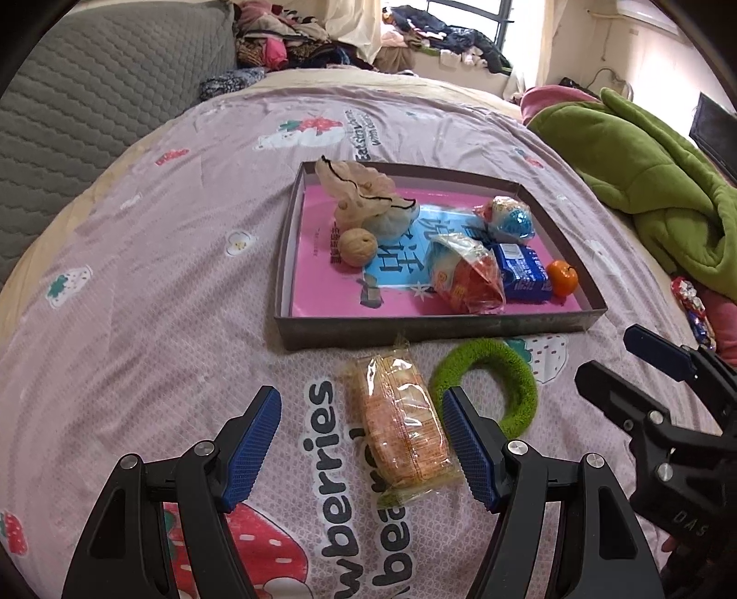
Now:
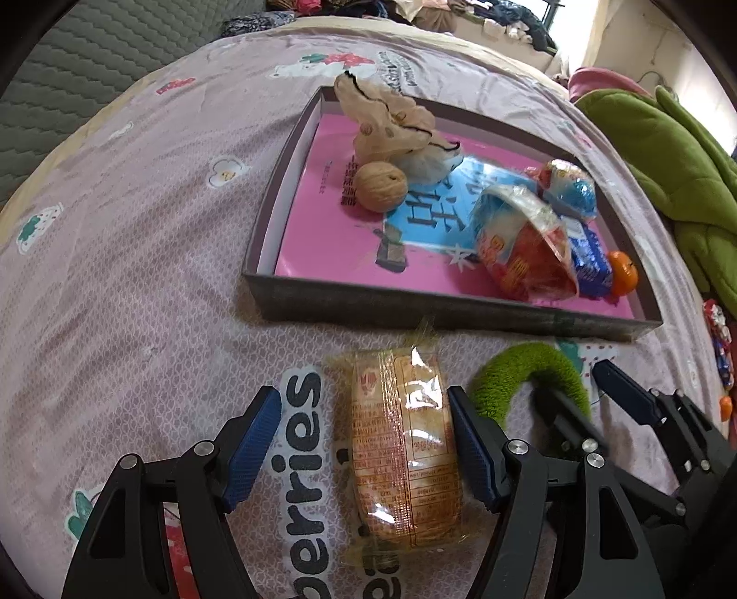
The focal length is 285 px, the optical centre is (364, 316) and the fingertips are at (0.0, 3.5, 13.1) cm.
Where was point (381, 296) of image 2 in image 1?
[367, 324]
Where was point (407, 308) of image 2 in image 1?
[386, 329]
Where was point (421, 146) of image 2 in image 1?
[384, 210]
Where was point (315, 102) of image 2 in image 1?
[299, 177]
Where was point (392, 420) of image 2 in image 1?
[389, 396]
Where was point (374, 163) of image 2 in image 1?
[351, 230]
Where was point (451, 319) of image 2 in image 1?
[418, 334]
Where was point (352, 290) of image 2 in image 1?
[346, 321]
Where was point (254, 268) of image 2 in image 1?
[279, 313]
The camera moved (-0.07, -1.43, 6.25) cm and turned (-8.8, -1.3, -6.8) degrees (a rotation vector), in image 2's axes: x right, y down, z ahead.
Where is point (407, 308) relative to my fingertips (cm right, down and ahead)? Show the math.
Match in image 1: (386, 329)
Lens distortion: small
Corrected for the turn = (386, 329) rotated by (8.8, 1.3, 6.8) degrees = (394, 288)
Disparity in y = 288 - 308 = -20 px
Pixels from centre = 288 - 316 = -28 px
Depth = (focal length * move down - pixels from centre * move ahead) / disparity = (285 * (-1.43) - (-28) * 6.25) / (-20) = (-407.55 - (-175)) / (-20) = -232.55 / (-20) = 11.6 cm
Right of the camera = (x - centre x) * depth / focal length = (407 - 364) * 11.6 / 285 = 1.8 cm
Down from the camera = (y - centre y) * depth / focal length = (308 - 316) * 11.6 / 285 = -0.3 cm
From the fingertips = (right, down, depth) - fingertips = (1.8, -0.3, 11.6) - (0.0, 3.5, 13.1) = (1.8, -3.8, -1.5) cm
Is that point where the fingertips would close? no
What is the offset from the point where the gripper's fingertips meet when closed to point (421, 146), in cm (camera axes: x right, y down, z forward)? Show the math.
Match in image 1: (384, 210)
Lens distortion: too large to triangulate
Depth: about 16.2 cm
Right of the camera: about 3.8 cm
Down from the camera: about -11.2 cm
From the fingertips = (right, down, depth) - fingertips = (3.8, -11.2, 16.2) - (0.0, 3.5, 13.1) = (3.8, -14.7, 3.1) cm
Is that point where the fingertips would close? no
